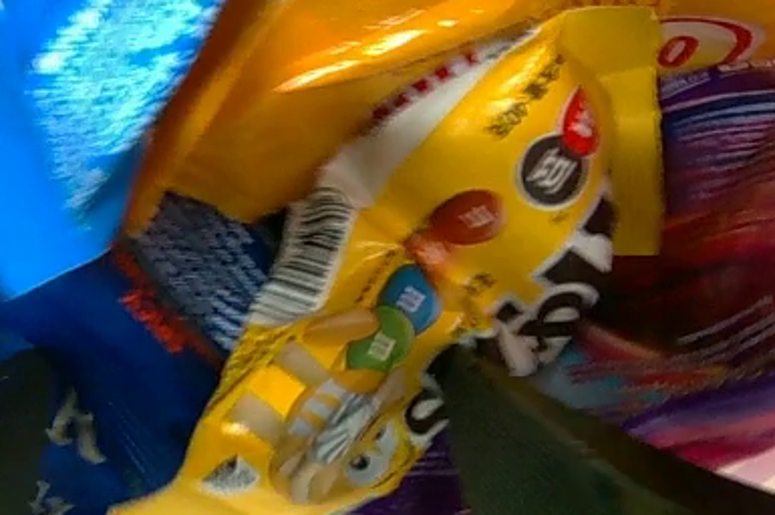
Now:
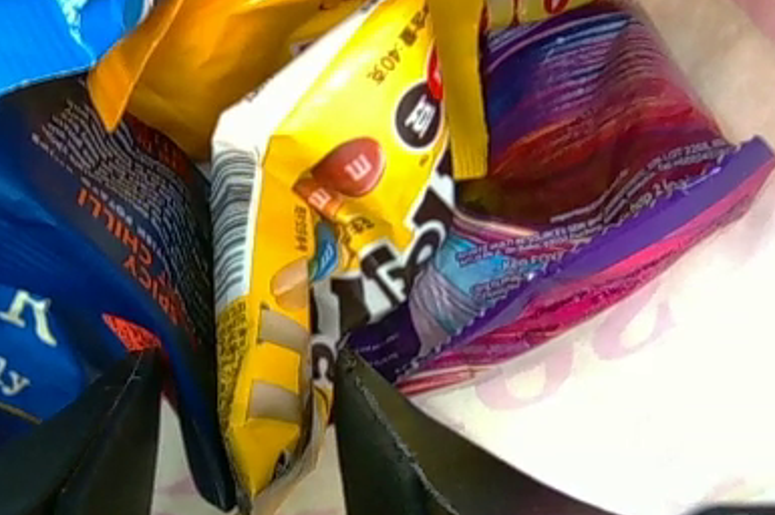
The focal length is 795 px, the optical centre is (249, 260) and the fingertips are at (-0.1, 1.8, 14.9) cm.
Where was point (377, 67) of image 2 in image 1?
[496, 121]
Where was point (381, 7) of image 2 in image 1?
[508, 57]
